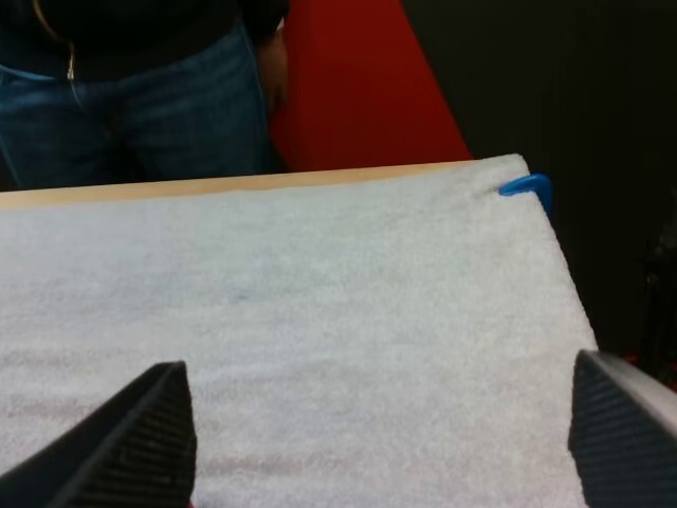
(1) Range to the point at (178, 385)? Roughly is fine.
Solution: about 4 inches
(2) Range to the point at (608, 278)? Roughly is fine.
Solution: about 43 inches
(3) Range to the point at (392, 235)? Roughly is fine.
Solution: about 24 inches
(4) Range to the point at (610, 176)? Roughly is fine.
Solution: about 39 inches
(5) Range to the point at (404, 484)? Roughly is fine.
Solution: about 16 inches
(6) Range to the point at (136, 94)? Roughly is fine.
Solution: about 30 inches
